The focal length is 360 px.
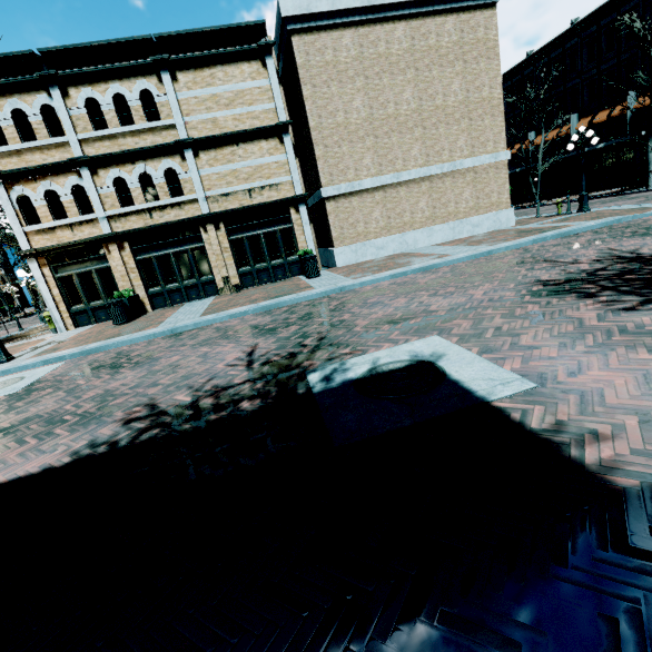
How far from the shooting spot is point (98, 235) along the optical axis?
14258 mm

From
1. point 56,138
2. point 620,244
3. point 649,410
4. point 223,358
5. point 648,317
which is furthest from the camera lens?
point 56,138

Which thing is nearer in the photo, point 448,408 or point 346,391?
point 448,408

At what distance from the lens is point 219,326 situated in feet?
31.8

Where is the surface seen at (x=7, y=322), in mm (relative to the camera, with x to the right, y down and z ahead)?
(-29361, -312, 33445)

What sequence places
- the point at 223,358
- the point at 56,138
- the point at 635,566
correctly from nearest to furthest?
the point at 635,566
the point at 223,358
the point at 56,138

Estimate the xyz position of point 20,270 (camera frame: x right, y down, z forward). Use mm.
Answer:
(-11944, -2137, 14224)

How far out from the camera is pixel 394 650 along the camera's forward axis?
1.57m

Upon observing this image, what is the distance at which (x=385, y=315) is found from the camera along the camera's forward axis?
7.10 m

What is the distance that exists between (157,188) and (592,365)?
15746 millimetres

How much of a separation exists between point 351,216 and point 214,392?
1298cm

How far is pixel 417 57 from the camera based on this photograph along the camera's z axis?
15.4 metres

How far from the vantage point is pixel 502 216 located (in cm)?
1758

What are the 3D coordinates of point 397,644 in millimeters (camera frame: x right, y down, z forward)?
(328, 1453, 1591)

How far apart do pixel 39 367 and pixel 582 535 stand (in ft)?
38.9

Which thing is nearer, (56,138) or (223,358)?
(223,358)

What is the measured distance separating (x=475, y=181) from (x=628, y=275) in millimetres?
12581

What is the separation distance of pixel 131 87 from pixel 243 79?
4160mm

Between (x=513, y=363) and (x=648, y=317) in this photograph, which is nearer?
(x=513, y=363)

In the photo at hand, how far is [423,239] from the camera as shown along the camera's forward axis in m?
17.1

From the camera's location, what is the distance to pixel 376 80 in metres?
15.3

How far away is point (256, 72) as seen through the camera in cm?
1439

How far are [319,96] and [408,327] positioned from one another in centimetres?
1328
